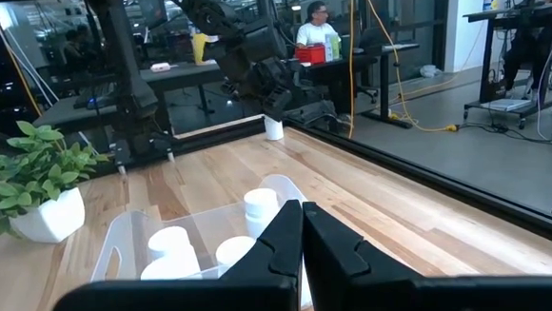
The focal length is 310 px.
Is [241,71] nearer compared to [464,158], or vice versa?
[241,71]

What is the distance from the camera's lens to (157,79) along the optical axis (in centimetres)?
113.7

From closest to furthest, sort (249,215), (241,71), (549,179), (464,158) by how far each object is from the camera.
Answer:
1. (249,215)
2. (241,71)
3. (549,179)
4. (464,158)

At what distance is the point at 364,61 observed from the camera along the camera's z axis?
316.5 centimetres

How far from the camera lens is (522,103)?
9.733 feet

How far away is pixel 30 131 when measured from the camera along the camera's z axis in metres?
0.406

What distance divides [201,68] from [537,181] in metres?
2.165

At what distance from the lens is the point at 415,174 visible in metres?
0.480

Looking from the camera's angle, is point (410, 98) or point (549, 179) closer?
point (549, 179)

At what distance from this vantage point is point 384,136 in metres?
3.048

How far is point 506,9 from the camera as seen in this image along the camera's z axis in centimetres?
273.1

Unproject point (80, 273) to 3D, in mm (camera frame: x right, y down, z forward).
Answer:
(-243, 147, 377)

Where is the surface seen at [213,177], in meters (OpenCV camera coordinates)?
(-0.120, 0.042, 0.594)

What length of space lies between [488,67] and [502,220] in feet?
11.365

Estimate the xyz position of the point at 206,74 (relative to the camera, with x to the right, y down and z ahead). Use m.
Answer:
(-0.274, -0.317, 1.212)

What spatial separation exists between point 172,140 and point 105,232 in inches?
12.94

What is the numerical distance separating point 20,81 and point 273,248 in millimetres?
3695

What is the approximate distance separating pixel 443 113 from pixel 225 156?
3328mm

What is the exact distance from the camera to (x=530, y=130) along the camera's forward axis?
268.8cm

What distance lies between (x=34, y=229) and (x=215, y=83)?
2.981ft

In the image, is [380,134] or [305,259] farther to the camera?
[380,134]

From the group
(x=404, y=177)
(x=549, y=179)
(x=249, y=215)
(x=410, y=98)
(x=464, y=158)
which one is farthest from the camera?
(x=410, y=98)

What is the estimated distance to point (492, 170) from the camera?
2.161 metres
